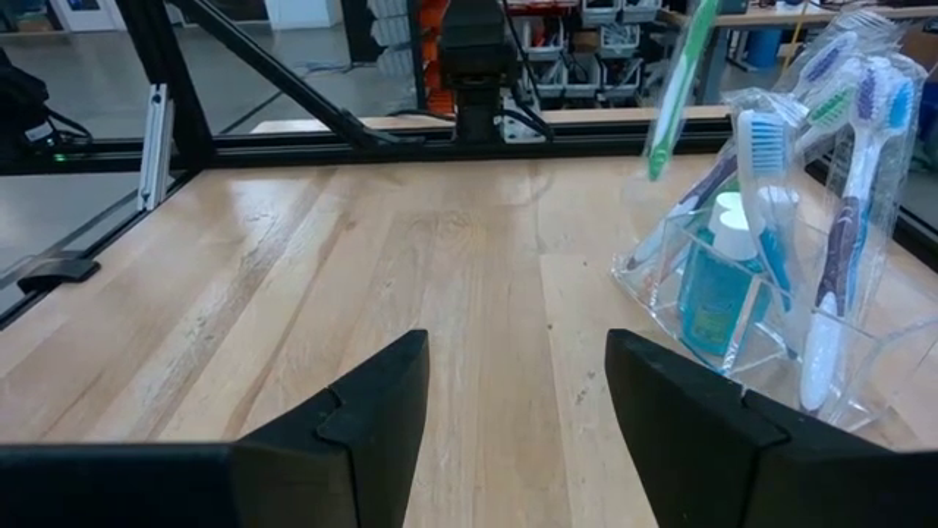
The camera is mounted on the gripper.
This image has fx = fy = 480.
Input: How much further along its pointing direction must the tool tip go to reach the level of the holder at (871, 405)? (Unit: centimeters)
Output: Roughly 12.8 centimeters
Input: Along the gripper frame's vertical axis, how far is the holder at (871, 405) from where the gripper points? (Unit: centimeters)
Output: 11.4 centimeters down
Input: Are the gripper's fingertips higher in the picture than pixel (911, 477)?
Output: Yes
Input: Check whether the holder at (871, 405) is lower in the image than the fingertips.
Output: Yes
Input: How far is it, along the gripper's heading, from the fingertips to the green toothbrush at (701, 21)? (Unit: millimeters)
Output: Roughly 223 millimeters
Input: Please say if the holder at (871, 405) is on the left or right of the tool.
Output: Right
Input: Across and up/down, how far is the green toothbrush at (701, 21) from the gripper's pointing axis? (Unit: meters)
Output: 0.129 meters right; 0.094 meters up
